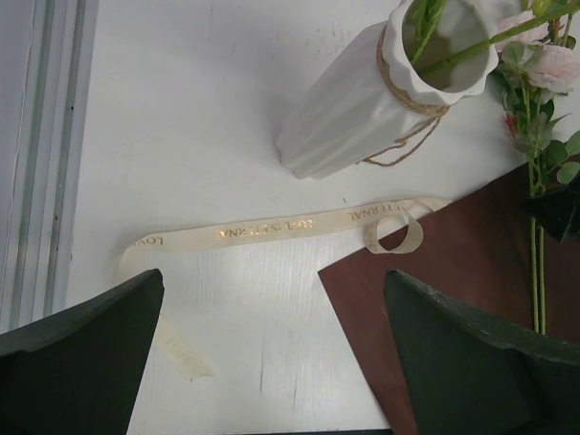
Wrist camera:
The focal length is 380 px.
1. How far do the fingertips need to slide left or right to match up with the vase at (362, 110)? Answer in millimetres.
59 millimetres right, more or less.
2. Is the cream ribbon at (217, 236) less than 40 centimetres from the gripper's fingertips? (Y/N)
Y
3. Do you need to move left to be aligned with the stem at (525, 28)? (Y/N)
N
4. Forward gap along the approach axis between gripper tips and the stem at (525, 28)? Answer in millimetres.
Close to 129 millimetres.
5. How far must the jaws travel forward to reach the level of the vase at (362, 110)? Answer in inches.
About 5.5 inches, forward only.
